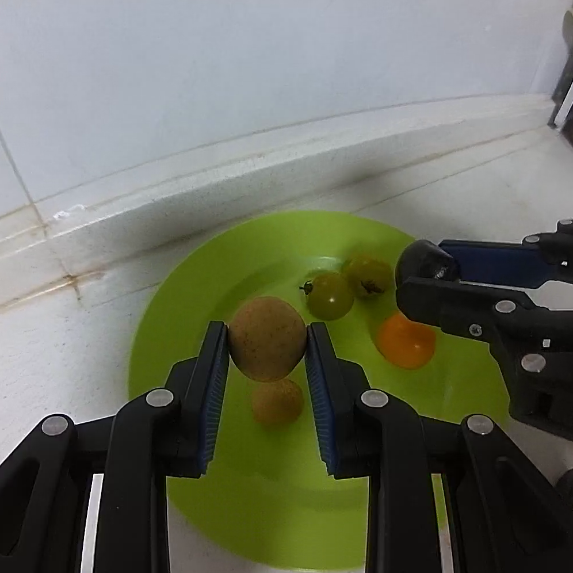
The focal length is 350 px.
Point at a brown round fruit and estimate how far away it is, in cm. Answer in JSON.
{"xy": [265, 328], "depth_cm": 10.7}
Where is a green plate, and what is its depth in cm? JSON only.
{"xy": [265, 500], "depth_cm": 13.4}
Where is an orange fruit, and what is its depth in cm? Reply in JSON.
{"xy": [409, 344], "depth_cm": 17.3}
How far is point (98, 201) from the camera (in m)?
0.202
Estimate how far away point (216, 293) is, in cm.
20.4
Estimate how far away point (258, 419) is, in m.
0.155
